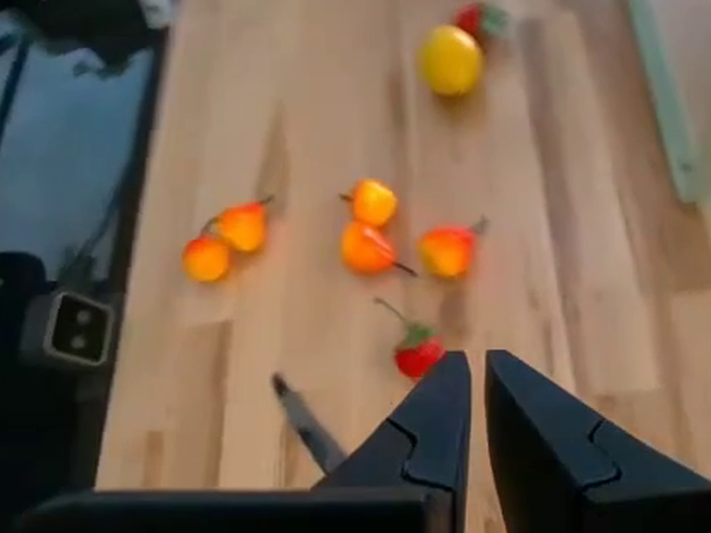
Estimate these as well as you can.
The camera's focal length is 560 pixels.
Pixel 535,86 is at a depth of 37.3 centimeters.
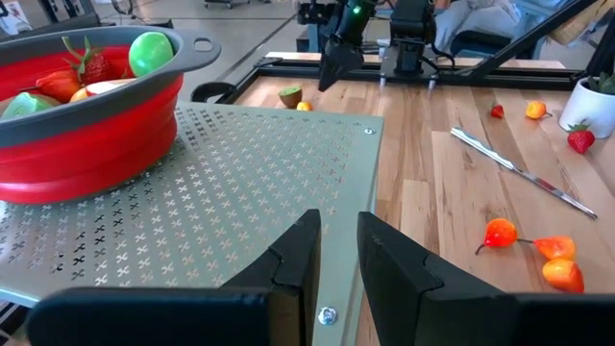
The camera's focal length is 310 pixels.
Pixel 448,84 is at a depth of 69.0 centimeters.
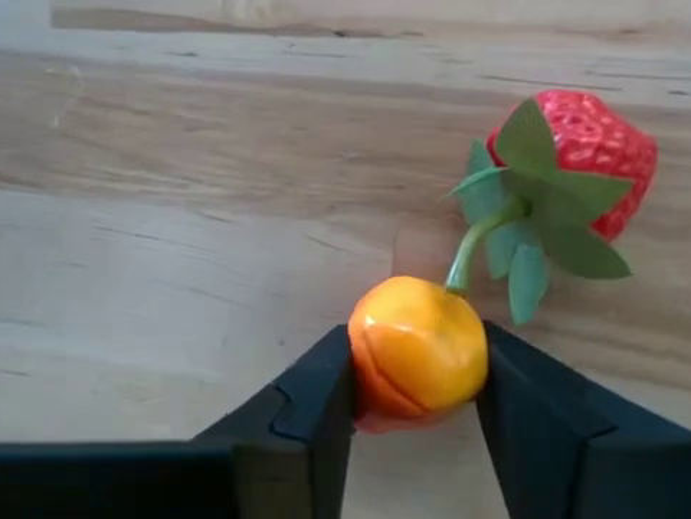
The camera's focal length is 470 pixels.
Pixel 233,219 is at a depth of 11.9 centimeters.
